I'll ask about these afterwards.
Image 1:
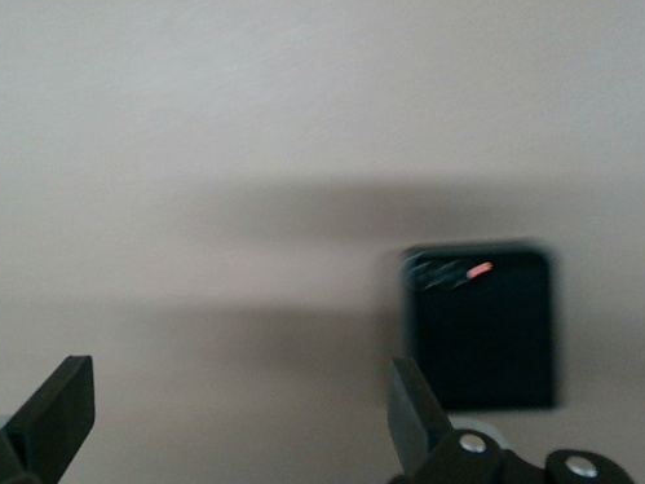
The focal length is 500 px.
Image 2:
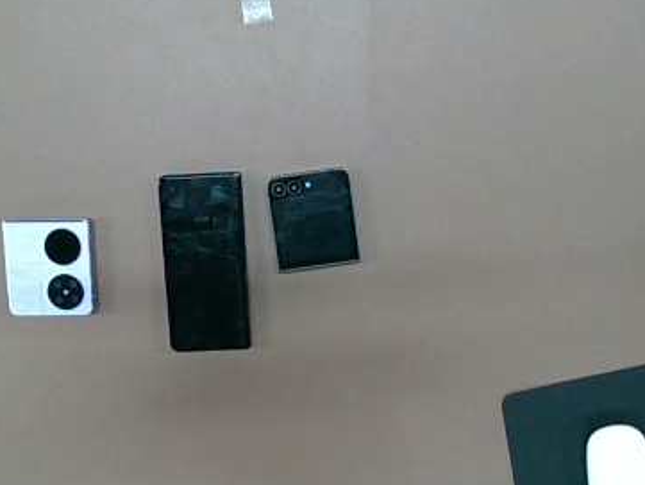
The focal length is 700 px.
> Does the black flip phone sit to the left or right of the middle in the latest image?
left
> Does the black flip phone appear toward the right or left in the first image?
right
